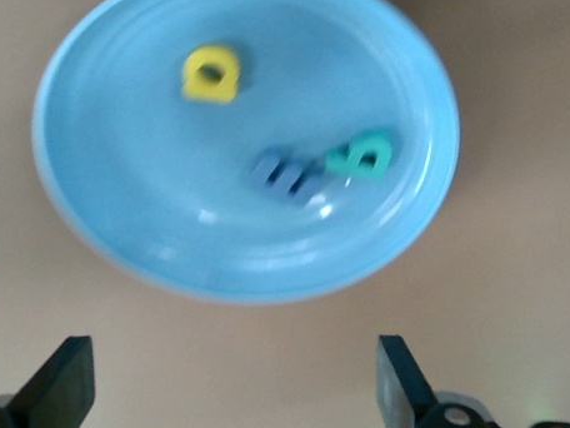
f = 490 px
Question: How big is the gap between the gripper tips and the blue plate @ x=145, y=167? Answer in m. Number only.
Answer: 0.120

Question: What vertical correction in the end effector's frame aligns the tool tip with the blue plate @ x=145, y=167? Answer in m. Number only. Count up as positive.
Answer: 0.052

